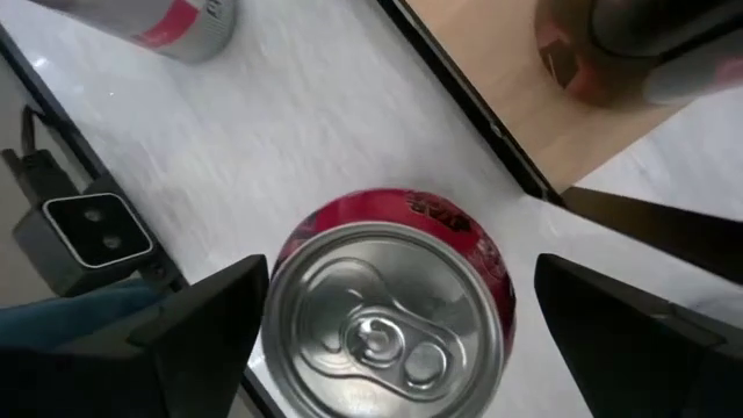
Estimate the left/right move needed to align the gripper with the Coke can at <388, 337>. -> left by 0.006 m
